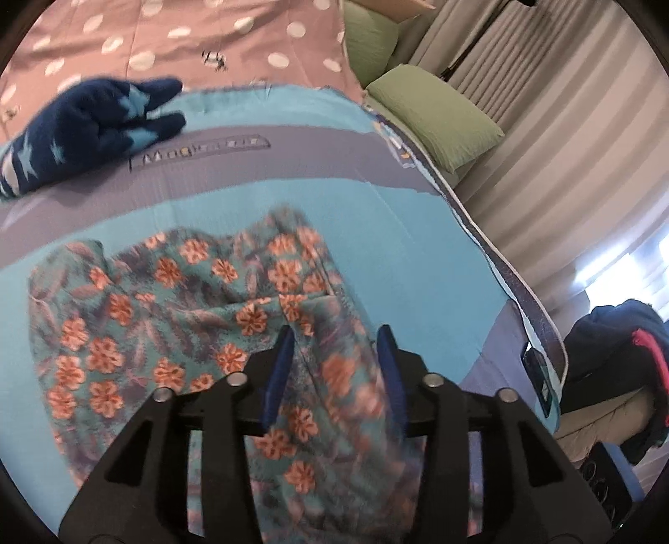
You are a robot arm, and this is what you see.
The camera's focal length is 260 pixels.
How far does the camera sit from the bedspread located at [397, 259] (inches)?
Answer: 10.0 in
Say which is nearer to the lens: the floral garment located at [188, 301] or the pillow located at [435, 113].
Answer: The floral garment
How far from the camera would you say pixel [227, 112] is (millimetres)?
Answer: 420 mm
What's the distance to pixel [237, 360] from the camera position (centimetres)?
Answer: 13.2 cm
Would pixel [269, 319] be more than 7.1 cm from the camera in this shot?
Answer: Yes
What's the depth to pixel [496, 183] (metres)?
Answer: 0.887 m
